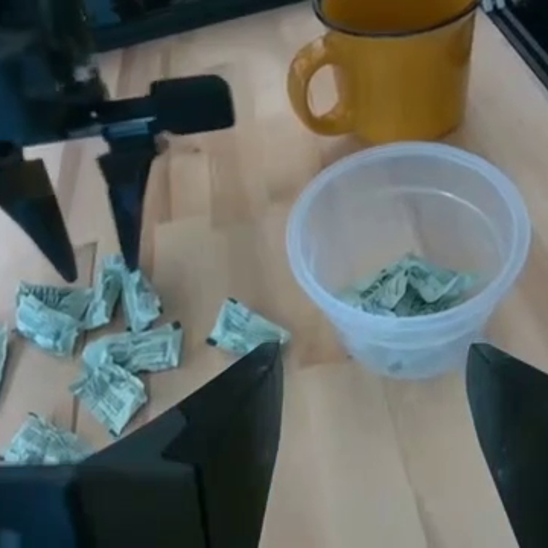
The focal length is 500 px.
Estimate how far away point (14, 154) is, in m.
0.255
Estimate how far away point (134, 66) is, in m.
0.494
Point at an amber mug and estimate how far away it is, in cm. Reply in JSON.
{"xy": [396, 43], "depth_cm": 29.7}
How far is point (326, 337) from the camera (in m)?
0.287
